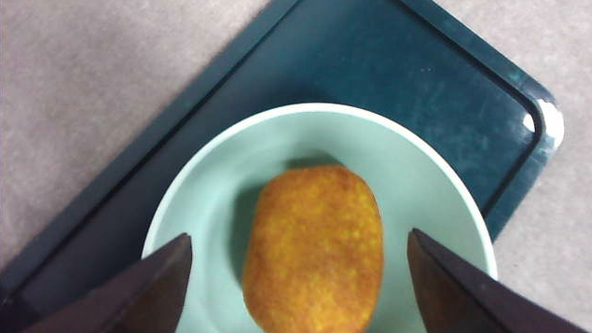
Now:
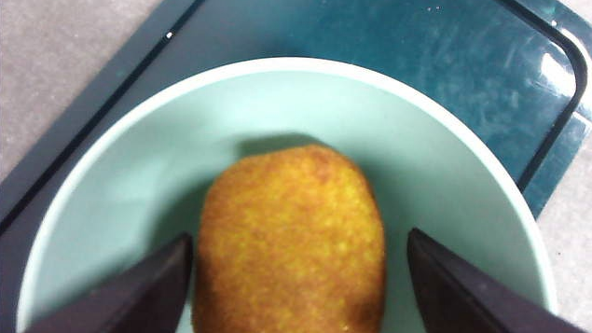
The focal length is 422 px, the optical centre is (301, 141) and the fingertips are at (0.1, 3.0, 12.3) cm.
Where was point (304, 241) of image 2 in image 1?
[331, 227]
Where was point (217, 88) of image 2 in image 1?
[274, 122]
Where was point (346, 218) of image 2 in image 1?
[359, 215]
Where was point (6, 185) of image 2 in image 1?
[96, 182]
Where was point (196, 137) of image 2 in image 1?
[254, 154]
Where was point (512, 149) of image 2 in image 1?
[481, 181]
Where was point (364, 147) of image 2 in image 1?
[371, 167]
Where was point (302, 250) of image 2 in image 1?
[329, 233]
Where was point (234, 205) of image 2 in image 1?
[284, 200]
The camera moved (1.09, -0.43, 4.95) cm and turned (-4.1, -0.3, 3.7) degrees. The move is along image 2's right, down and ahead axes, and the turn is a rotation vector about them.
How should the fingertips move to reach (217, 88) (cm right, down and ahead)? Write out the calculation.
Same point in image 1: (274, 122)
Lens distortion: small
With the camera's turn undone = (274, 122) rotated by (4.1, 0.3, -3.7) degrees = (274, 93)
Disparity in x = 274 - 217 = 57 px
Pixels from centre = 274 - 301 = -27 px
Depth = (focal length × move right - pixels from centre × move ahead) / disparity = (422 × 1.09 - (-27) × 4.95) / 57 = (459.98 - (-133.65)) / 57 = 593.63 / 57 = 10.4 cm
Right of the camera = (x - centre x) × depth / focal length = (217 - 301) × 10.4 / 422 = -2.1 cm
Down from the camera = (y - centre y) × depth / focal length = (88 - 141) × 10.4 / 422 = -1.3 cm
From the fingertips = (right, down, depth) - fingertips = (-2.1, -1.3, 10.4) - (0.1, 3.0, 12.3) = (-2.2, -4.3, -1.9) cm
If I closed now, would that point be between the fingertips? no
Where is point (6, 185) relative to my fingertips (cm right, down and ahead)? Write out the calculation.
Same point in image 1: (96, 182)
Lens distortion: small
With the camera's turn undone = (96, 182) rotated by (4.1, 0.3, -3.7) degrees = (102, 165)
Disparity in x = 102 - 6 = 96 px
Pixels from centre = 102 - 301 = -199 px
Depth = (focal length × move right - pixels from centre × move ahead) / disparity = (422 × 1.09 - (-199) × 4.95) / 96 = (459.98 - (-985.05)) / 96 = 1445.03 / 96 = 15.1 cm
Right of the camera = (x - centre x) × depth / focal length = (6 - 301) × 15.1 / 422 = -10.6 cm
Down from the camera = (y - centre y) × depth / focal length = (185 - 141) × 15.1 / 422 = 1.6 cm
From the fingertips = (right, down, depth) - fingertips = (-10.6, 1.6, 15.1) - (0.1, 3.0, 12.3) = (-10.7, -1.4, 2.8) cm
If I closed now, would that point be between the fingertips? no
